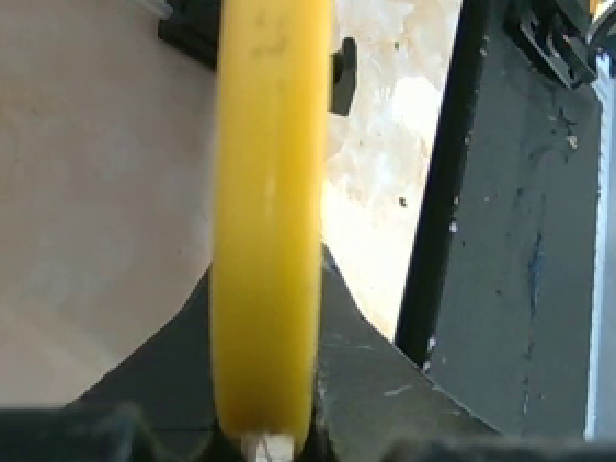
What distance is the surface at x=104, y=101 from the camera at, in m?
0.238 m
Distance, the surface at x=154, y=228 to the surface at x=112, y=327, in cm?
3.2 cm
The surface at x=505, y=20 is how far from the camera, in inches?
17.2 in
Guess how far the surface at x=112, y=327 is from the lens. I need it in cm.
22.8 cm
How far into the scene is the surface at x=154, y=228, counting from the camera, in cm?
24.5 cm
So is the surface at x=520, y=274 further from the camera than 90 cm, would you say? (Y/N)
N
